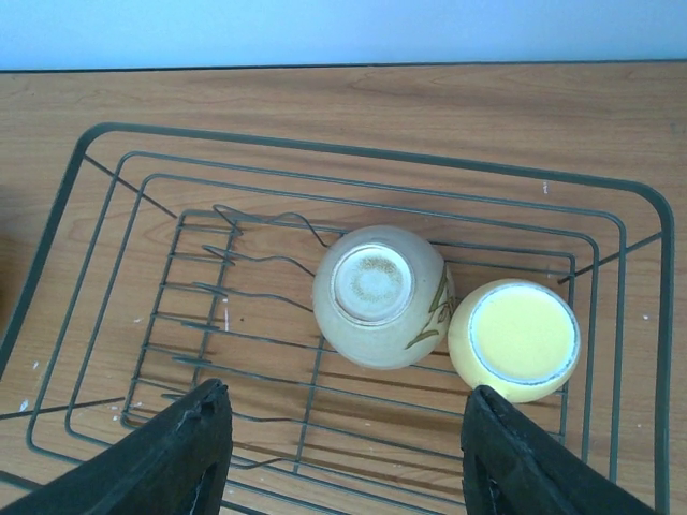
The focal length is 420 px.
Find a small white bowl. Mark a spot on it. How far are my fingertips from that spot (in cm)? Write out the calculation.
Where the fingertips would meet: at (349, 398), depth ~ 9.6 cm
Small white bowl: at (382, 289), depth ~ 28.9 cm
Forward = object depth - fingertip depth = 28.9 - 9.6 = 19.3 cm
Right of the fingertips ~ 2.6 cm
Down from the fingertips ~ -1.0 cm
Straight-line distance = sqrt(forward**2 + right**2 + down**2) = sqrt(19.3**2 + 2.6**2 + (-1.0)**2) = 19.5 cm
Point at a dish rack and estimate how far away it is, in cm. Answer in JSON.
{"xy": [191, 267], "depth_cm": 41.0}
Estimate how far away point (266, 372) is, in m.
0.370
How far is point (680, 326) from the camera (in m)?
0.322
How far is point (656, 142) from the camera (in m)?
0.362
